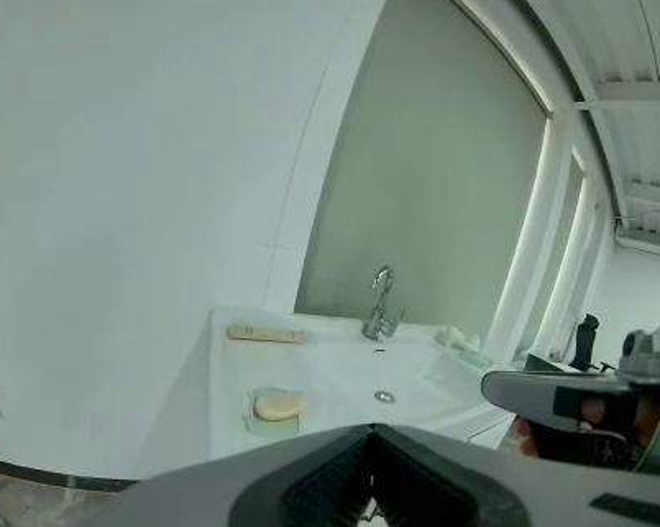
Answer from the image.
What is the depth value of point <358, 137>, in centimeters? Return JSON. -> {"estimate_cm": 90.3}
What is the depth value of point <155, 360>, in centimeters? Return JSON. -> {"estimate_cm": 62.2}
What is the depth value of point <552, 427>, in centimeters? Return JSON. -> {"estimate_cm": 9.9}
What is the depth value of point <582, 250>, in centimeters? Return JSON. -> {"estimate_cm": 172.8}
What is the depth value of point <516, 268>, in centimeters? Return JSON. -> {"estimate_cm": 144.9}
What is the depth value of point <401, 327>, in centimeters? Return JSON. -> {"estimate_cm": 92.5}
